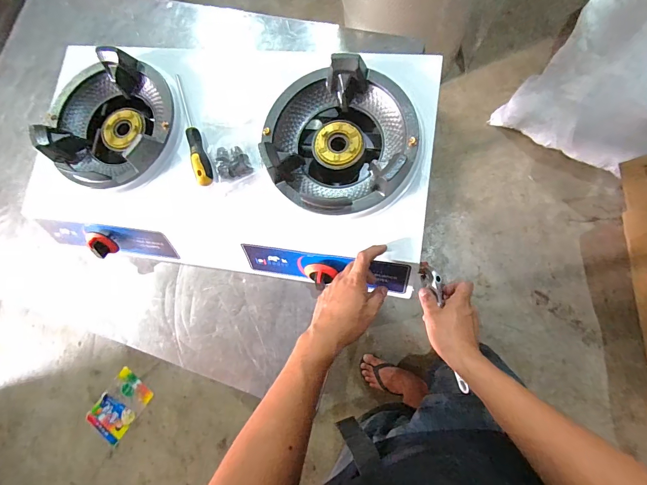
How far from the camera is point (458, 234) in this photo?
4.446 feet

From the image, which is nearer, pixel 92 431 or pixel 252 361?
pixel 252 361

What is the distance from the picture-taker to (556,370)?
1.221 meters

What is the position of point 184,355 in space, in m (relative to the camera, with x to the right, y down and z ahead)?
(-0.265, 0.216, 0.651)

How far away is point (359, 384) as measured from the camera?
1312 mm

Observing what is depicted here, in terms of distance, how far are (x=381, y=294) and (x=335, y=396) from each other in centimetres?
98.2

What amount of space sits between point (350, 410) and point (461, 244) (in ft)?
2.559

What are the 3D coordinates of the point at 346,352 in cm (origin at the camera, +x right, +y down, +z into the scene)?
(9.2, 43.4, 134.0)

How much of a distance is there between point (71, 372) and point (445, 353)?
1.726m

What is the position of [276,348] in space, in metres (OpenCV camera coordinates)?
(-0.086, 0.195, 0.625)

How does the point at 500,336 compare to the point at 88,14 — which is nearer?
the point at 88,14

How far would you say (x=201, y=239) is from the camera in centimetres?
64.4

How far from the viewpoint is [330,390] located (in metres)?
1.335

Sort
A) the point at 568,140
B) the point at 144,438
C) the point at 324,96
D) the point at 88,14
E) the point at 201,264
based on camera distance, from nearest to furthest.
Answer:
the point at 324,96 < the point at 201,264 < the point at 88,14 < the point at 568,140 < the point at 144,438

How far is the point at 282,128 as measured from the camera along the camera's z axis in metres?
0.567

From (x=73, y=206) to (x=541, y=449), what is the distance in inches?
30.17

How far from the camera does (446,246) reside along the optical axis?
135.1 cm

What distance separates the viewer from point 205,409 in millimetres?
1378

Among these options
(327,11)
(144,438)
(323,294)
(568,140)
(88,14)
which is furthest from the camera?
(327,11)

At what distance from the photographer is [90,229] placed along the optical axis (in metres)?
0.609

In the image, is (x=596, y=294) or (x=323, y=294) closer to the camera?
(x=323, y=294)

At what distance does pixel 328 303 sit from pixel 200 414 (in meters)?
1.217

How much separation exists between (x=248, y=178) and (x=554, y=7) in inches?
61.26
